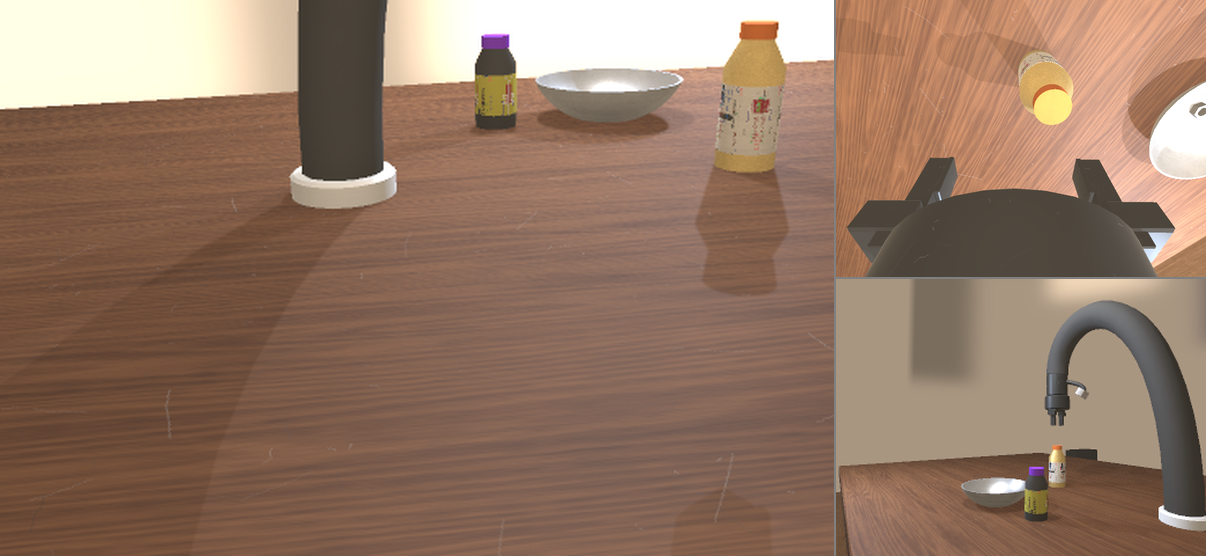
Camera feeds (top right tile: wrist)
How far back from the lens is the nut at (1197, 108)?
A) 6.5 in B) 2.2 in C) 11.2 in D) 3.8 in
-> C
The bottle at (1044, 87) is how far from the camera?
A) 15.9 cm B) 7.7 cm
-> A
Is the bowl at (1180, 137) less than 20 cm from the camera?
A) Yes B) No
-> B
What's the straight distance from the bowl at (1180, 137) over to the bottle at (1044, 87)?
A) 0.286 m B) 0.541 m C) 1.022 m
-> A
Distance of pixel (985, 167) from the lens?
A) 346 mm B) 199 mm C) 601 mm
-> A
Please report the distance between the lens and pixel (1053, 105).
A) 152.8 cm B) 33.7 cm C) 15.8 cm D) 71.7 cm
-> C
